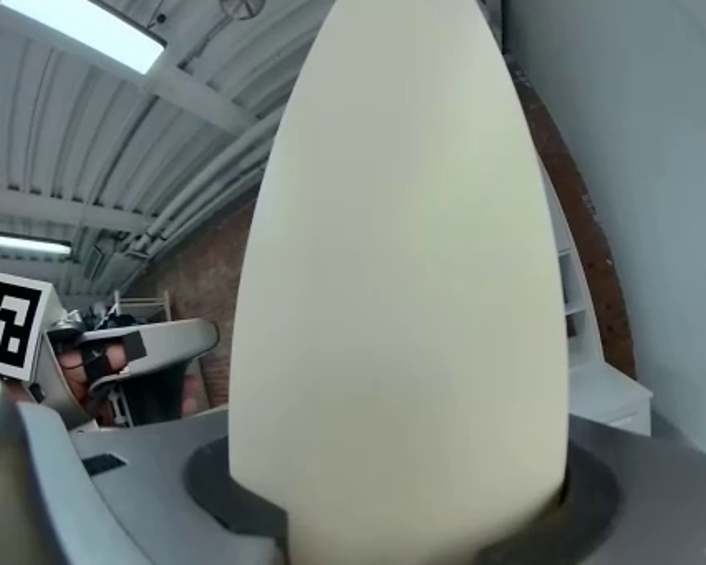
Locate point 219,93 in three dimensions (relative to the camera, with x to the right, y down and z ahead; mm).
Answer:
(-996, -1288, 1437)

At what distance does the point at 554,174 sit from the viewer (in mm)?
1072

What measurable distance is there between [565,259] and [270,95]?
2.18 meters

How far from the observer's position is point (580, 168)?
96.6 cm

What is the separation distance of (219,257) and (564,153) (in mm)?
2809

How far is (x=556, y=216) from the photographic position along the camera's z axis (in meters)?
0.80

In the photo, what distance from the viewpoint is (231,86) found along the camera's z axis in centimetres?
143.6

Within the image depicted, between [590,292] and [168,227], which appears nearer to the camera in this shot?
[590,292]

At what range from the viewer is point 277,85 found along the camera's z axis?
60.53 inches

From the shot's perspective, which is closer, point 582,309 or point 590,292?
point 582,309

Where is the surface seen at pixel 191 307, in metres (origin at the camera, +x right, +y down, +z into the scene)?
(-1.697, 0.273, 2.494)

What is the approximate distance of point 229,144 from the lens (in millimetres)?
1967

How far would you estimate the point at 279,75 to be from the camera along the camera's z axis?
4.769 feet

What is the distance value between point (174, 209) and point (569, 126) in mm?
2985

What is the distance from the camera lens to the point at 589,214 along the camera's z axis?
3.237ft

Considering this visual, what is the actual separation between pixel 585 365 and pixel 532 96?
1605 mm

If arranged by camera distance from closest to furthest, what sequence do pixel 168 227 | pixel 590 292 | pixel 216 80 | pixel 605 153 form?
1. pixel 605 153
2. pixel 590 292
3. pixel 216 80
4. pixel 168 227

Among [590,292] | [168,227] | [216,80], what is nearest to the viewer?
[590,292]

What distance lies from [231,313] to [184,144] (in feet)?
4.91

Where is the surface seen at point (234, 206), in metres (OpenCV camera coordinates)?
(-1.101, -0.676, 2.193)

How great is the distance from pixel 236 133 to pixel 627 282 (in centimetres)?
275.8

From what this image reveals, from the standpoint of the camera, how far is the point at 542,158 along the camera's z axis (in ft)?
3.60
